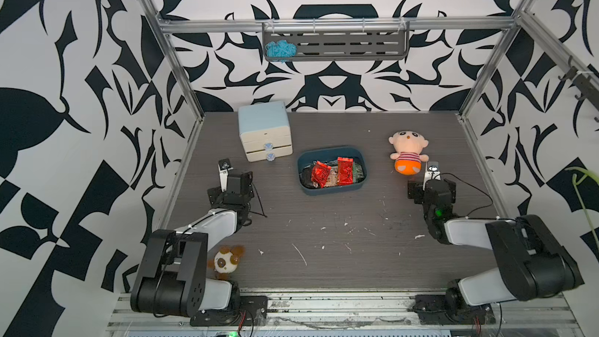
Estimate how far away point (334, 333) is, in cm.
72.3
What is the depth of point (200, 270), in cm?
46.0
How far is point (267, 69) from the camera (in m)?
1.099
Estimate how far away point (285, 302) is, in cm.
77.1
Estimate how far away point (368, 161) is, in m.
1.036
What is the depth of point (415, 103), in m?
1.243
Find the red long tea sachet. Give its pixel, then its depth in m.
(345, 165), 0.993 m
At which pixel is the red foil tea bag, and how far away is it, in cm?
(320, 172), 94.6 cm
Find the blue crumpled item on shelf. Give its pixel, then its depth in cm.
(282, 49), 92.0 cm
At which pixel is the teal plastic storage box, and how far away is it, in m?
(306, 157), 1.012 m
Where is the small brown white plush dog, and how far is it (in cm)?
(225, 262), 80.2 cm
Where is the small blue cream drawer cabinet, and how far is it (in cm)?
(264, 130), 96.7 cm
